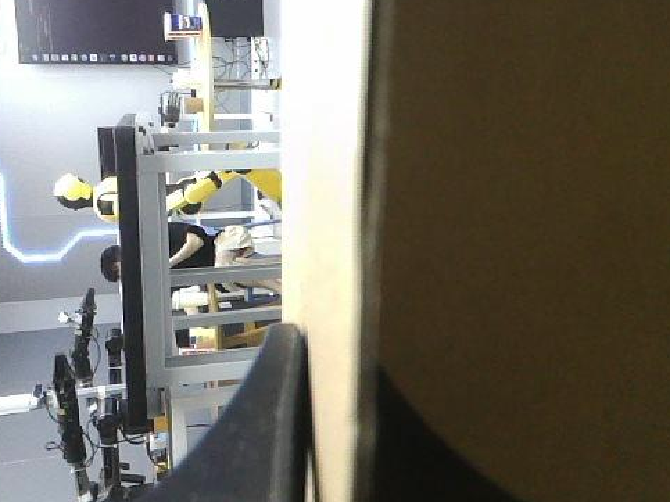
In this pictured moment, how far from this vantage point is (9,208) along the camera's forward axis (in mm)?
5136

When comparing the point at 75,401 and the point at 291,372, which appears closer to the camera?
the point at 291,372

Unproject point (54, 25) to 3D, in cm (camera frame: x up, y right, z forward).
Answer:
(161.2, -200.2, 473.9)

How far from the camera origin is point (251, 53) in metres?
4.821

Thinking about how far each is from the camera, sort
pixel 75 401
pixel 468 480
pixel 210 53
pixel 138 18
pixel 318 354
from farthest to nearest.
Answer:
pixel 138 18 → pixel 210 53 → pixel 75 401 → pixel 318 354 → pixel 468 480

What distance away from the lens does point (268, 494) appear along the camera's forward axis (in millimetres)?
71

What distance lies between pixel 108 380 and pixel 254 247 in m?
1.656

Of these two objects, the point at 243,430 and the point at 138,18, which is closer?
the point at 243,430

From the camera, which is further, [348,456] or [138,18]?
[138,18]

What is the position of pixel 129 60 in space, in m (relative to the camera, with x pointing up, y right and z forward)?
(1.397, -1.503, 4.882)

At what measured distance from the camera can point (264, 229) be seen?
4.414 metres

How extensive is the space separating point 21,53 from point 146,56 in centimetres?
87.5

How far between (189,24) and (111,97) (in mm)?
2168

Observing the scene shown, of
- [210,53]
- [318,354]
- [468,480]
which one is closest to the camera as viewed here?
[468,480]

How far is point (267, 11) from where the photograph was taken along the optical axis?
464.8 centimetres

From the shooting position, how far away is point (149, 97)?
5019 mm

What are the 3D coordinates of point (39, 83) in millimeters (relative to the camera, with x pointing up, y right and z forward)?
(1221, -2158, 4873)

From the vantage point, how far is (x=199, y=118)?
331.1 cm

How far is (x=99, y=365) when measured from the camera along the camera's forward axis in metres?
2.501

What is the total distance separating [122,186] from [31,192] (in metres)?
3.976

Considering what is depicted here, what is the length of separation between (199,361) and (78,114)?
3723mm

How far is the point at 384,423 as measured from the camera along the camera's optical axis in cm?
8.5

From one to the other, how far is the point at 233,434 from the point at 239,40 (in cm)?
502.9
